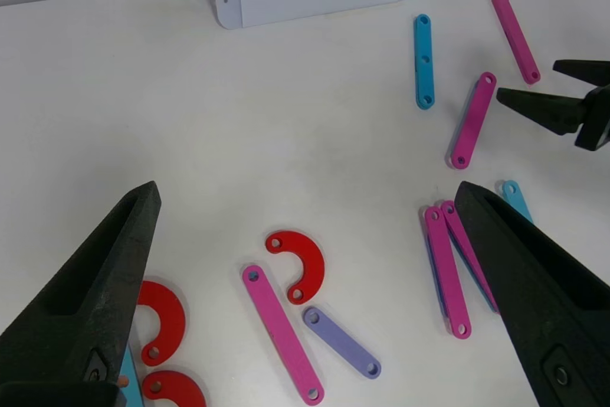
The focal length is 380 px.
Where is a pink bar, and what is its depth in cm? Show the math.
Location: (269, 309)
Edges: (247, 266), (317, 403)
Apparent span = √((317 − 247)² + (403 − 266)²) = 154 px
True span ≈ 13.2 cm
Distance = focal length × true span / apparent span = 380 × 13.2 / 154 = 32.6 cm
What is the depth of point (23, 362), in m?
0.066
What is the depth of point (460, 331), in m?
0.369
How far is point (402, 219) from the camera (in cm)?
38.7
